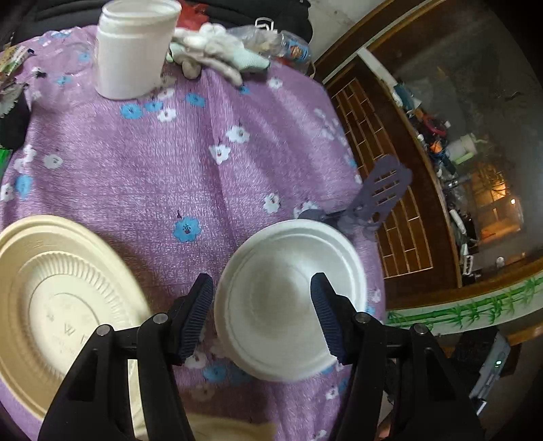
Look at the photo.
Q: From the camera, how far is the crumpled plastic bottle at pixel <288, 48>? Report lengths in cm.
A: 65.4 centimeters
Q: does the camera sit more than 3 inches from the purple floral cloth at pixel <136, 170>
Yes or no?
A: Yes
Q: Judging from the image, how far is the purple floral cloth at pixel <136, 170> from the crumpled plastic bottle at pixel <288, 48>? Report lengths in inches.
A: 34.7 inches
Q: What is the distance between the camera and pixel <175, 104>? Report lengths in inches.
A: 7.8 inches
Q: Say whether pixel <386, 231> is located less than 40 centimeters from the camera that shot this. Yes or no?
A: No
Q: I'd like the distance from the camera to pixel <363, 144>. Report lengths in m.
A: 0.806 meters
